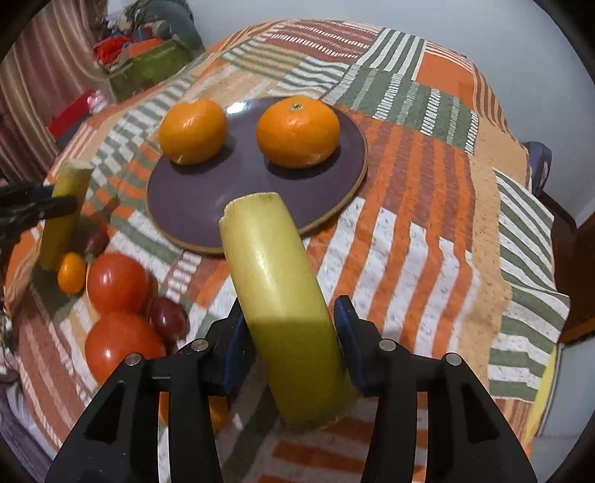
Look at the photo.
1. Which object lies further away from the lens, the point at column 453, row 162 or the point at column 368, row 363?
point at column 453, row 162
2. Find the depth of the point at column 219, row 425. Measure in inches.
3
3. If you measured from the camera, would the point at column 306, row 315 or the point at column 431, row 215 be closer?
point at column 306, row 315
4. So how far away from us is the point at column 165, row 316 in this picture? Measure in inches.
4
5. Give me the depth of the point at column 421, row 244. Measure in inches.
5
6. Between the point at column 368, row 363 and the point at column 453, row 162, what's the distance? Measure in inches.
8
